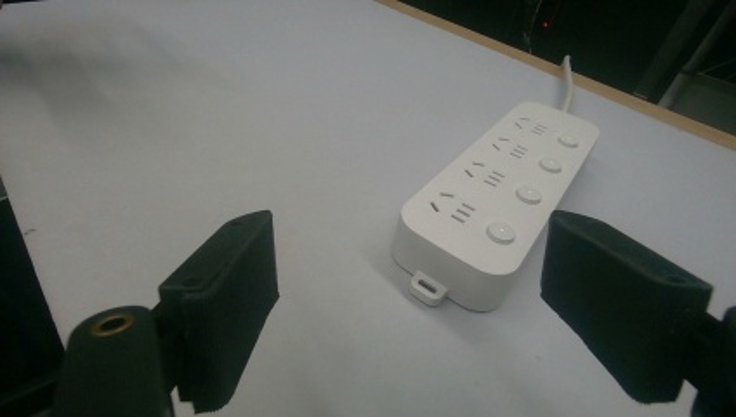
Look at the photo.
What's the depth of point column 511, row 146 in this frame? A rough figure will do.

26 cm

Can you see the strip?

yes

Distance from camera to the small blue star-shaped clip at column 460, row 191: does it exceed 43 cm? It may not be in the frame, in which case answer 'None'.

None

